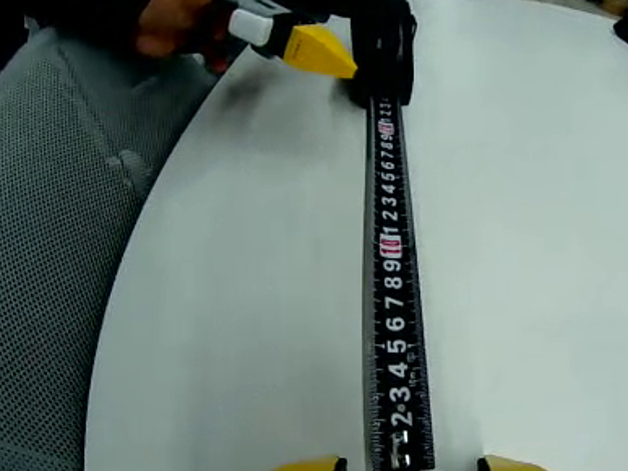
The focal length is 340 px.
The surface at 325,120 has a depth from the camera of 25.9 cm.
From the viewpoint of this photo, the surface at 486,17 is 36.9 cm away.
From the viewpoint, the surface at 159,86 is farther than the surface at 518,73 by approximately 6.0 cm.
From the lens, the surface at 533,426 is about 10.3 cm away.
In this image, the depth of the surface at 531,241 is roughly 15.4 cm.
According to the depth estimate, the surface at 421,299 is 14.1 cm from the camera.
